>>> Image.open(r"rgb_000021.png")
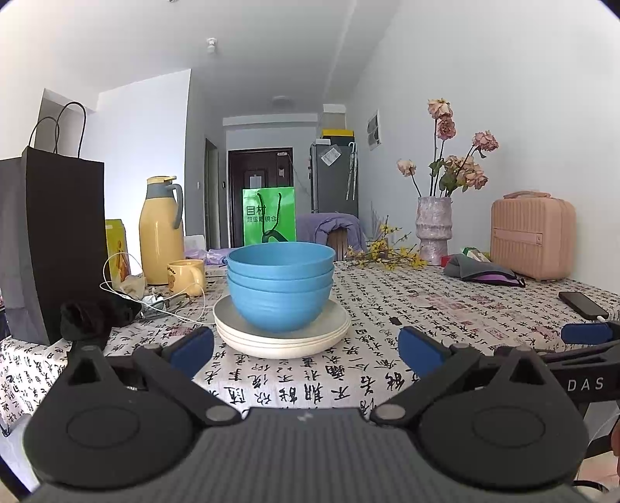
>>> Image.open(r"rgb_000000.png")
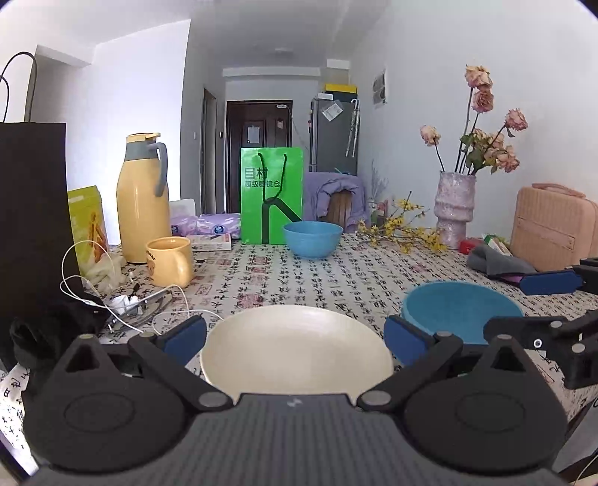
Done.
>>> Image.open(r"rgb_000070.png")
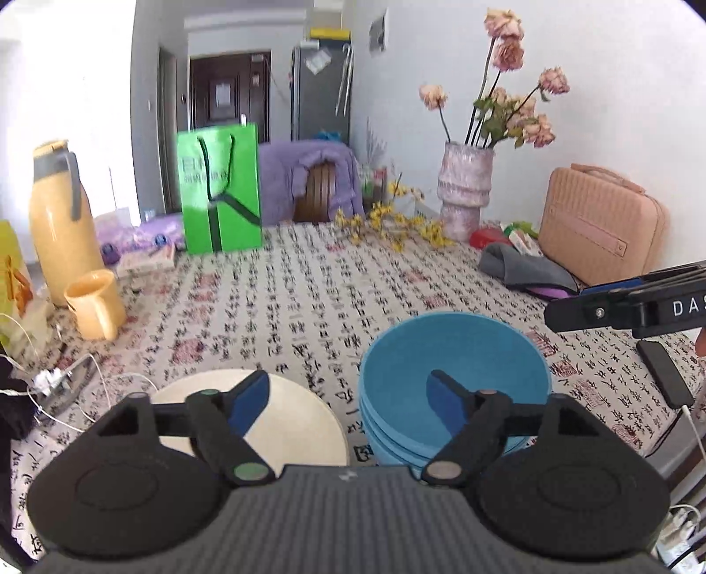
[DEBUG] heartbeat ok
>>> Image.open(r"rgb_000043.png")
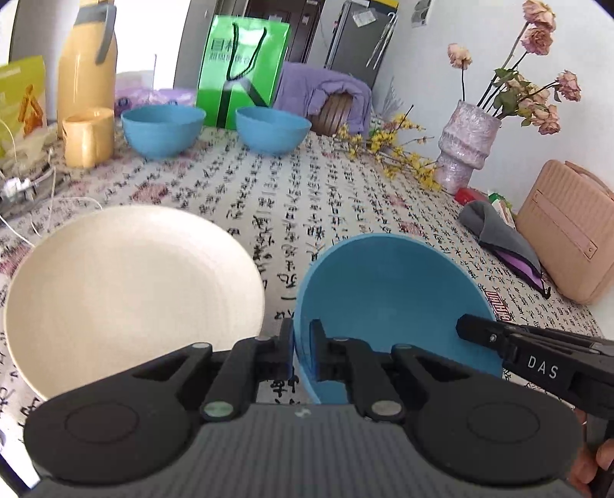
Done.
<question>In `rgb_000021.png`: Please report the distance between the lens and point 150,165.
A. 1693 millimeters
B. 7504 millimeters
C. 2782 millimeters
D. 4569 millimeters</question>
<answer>C</answer>
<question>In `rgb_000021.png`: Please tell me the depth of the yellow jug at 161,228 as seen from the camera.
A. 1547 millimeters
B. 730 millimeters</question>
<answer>B</answer>
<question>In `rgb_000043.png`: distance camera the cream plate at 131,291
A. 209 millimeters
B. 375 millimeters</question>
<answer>A</answer>
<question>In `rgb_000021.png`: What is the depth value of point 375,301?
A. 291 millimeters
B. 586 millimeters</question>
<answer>B</answer>
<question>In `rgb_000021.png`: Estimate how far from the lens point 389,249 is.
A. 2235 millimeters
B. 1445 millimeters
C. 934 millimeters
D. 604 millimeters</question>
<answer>C</answer>
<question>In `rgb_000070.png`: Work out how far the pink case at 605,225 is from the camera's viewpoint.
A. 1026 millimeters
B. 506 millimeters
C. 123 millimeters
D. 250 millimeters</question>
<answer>B</answer>
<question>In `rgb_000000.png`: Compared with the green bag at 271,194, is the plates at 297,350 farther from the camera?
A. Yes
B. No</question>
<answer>B</answer>
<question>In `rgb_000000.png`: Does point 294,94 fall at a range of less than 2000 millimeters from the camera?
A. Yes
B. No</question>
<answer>B</answer>
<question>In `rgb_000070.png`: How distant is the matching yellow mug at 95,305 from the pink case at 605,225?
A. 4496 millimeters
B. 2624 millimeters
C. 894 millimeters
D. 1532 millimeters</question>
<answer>C</answer>
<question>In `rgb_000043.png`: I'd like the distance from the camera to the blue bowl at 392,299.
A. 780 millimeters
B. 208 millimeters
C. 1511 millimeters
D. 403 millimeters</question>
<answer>B</answer>
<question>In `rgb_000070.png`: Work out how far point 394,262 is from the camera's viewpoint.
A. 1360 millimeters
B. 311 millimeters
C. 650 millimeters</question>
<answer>C</answer>
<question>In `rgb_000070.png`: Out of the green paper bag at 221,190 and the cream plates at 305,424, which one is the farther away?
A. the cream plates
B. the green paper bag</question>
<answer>B</answer>
